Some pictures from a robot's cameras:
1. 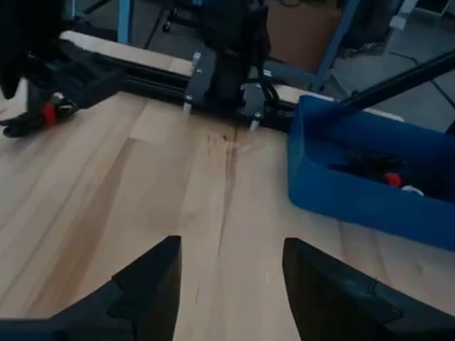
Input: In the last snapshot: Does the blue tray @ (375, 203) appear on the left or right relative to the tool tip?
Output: right
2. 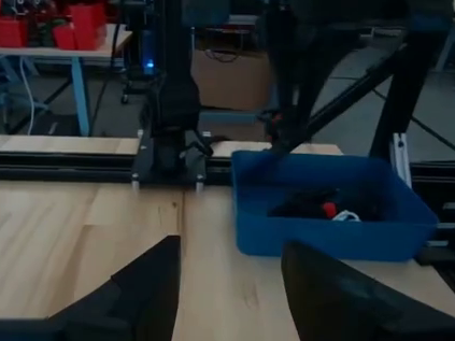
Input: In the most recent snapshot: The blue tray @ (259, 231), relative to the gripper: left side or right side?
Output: right
